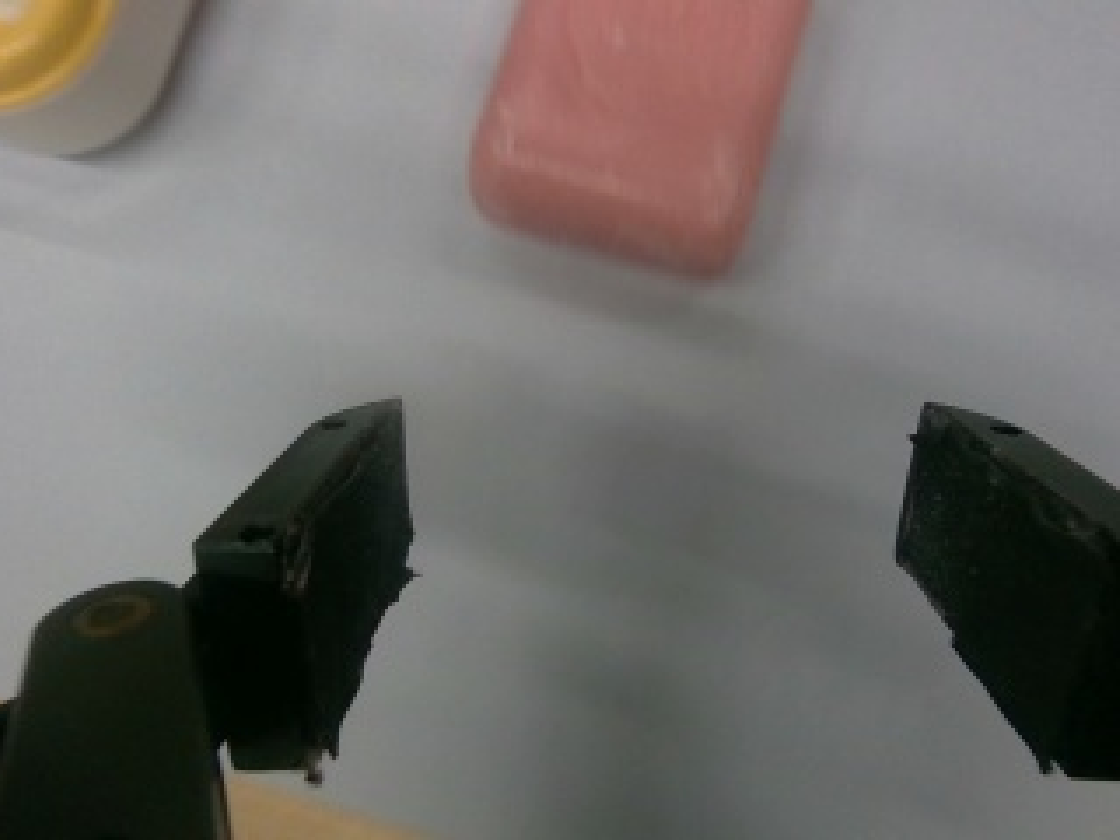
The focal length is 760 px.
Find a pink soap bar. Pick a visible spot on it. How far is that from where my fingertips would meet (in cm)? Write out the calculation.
Where the fingertips would meet: at (639, 463), depth ≈ 11.2 cm
Pink soap bar: at (638, 89), depth ≈ 13.1 cm
Forward = object depth - fingertip depth = 13.1 - 11.2 = 1.9 cm
Right of the fingertips ≈ 0.1 cm
Down from the fingertips ≈ -6.3 cm
Total distance = sqrt(forward^2 + right^2 + down^2) = sqrt(1.9^2 + 0.1^2 + (-6.3)^2) = 6.6 cm
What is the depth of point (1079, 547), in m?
0.07
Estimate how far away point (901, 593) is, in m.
0.15
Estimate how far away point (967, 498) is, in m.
0.09
